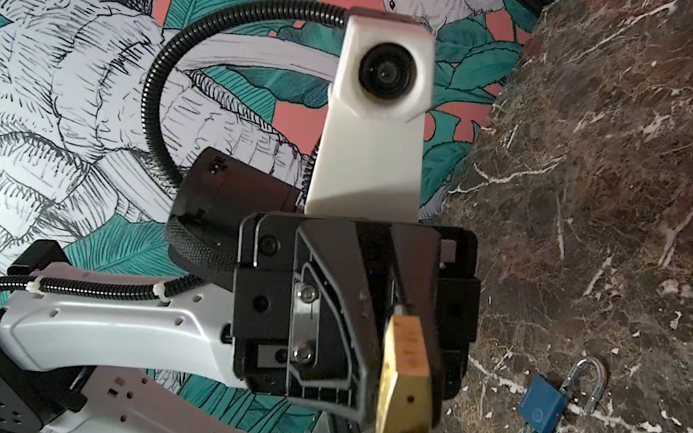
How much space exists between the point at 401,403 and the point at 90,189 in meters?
0.784

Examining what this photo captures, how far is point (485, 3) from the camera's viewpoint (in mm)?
822

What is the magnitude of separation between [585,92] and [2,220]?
0.837m

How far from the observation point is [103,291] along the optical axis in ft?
1.175

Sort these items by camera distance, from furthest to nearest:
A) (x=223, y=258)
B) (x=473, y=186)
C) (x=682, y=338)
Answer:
(x=473, y=186), (x=682, y=338), (x=223, y=258)

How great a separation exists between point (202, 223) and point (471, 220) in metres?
0.479

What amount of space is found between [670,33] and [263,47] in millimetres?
574

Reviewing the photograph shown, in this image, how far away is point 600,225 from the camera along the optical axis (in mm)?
412

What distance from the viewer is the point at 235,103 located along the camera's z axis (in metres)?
0.778

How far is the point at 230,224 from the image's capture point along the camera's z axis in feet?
0.859

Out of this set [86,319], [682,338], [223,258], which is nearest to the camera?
[223,258]

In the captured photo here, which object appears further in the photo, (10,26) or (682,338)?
(10,26)

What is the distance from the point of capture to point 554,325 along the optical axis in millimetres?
412

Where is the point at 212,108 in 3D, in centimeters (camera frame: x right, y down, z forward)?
(-20.7, -16.2, 77.3)

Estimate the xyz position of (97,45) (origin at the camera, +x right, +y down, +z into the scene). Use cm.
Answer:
(-36.3, -23.9, 73.8)

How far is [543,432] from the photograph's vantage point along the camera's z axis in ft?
1.163

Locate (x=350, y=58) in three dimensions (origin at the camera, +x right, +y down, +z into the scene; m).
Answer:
(0.003, -0.053, 0.170)

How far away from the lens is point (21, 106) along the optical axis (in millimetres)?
734

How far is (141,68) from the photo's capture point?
751mm

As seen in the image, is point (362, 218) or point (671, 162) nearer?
point (362, 218)

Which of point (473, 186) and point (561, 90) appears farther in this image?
point (473, 186)

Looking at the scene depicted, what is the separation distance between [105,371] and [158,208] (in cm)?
38.4

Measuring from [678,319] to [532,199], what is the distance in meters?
0.252
